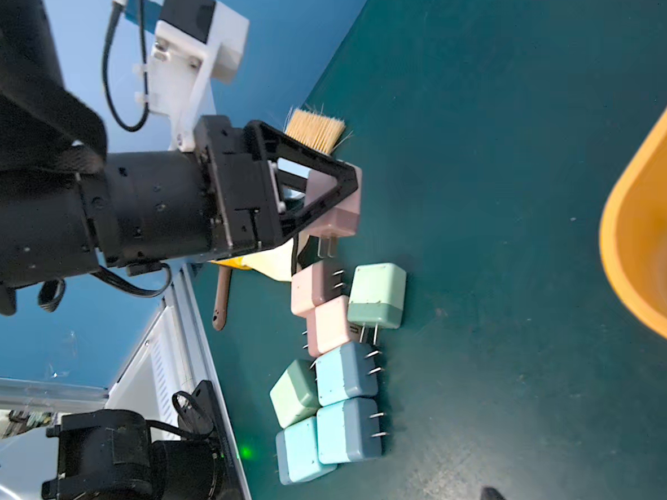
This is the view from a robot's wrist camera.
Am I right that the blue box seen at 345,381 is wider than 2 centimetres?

Yes

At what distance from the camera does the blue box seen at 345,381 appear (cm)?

29.9

